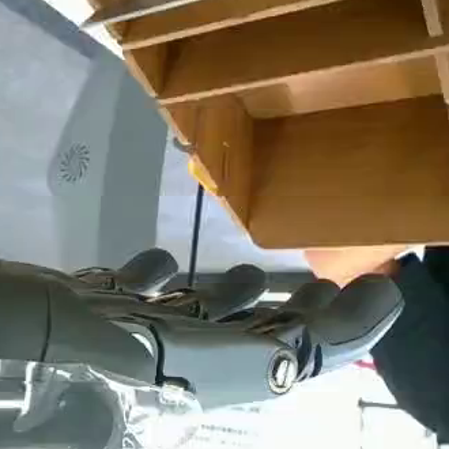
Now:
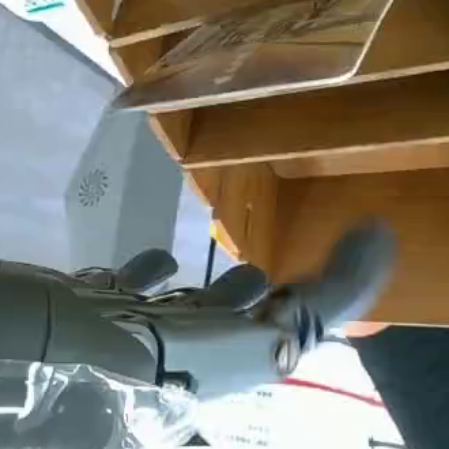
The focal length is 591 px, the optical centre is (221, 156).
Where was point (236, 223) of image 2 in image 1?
[213, 161]
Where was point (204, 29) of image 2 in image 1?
out of view
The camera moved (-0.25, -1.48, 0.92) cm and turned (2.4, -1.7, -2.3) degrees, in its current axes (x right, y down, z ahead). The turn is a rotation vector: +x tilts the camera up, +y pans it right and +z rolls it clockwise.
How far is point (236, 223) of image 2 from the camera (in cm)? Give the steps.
In image 1: (213, 161)
Lens distortion: small
Corrected for the turn = (213, 161) rotated by (-2.4, 1.7, 2.3) degrees = (230, 186)
Disparity in y = 186 - 223 = -37 px
Pixels from centre = 186 - 156 = 30 px
Depth = (focal length · move down - pixels from centre · move ahead) / disparity = (591 · (-1.48) - 30 · 0.92) / (-37) = (-874.68 - 27.6) / (-37) = -902.28 / (-37) = 24.4 cm
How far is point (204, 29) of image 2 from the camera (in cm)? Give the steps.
In image 1: out of view, so can't triangulate
Depth ≈ 15.7 cm
